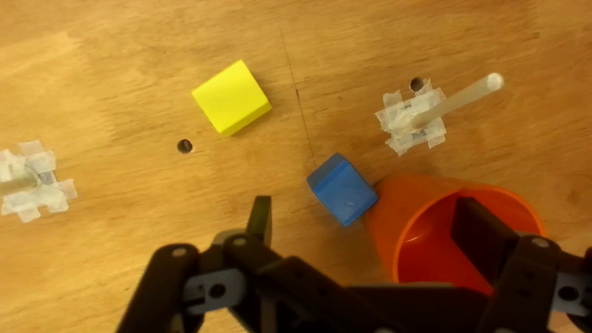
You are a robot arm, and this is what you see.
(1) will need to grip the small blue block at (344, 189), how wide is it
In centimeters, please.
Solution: 2.8 centimeters
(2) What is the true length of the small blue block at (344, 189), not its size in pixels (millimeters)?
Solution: 40 millimeters
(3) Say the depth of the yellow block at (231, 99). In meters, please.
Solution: 0.190 meters
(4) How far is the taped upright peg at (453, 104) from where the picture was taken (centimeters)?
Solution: 16.7 centimeters
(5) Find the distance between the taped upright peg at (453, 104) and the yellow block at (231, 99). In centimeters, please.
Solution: 11.6 centimeters
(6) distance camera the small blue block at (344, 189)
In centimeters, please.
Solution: 20.5 centimeters
